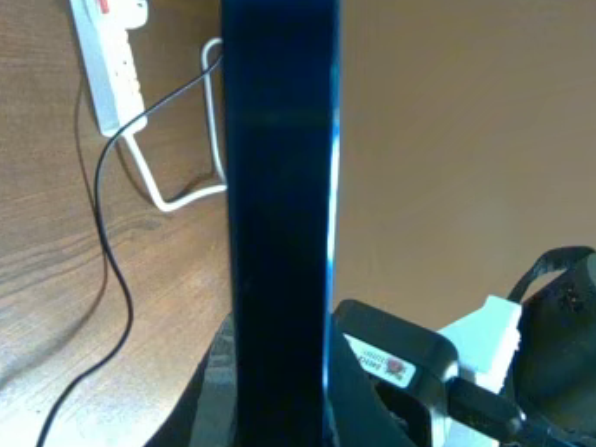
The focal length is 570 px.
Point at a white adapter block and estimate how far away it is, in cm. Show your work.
Pixel: (108, 11)
Edge pixels: (78, 35), (144, 20)
Size in the image = sqrt((144 - 78)**2 + (35 - 20)**2) = 68 px
Physical size ~ 6.5 cm
Distance from the camera = focal length * physical size / size in the image = 570 * 6.5 / 68 = 54.5 cm
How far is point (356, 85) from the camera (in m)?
0.941
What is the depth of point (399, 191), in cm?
93.2
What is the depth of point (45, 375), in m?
0.416
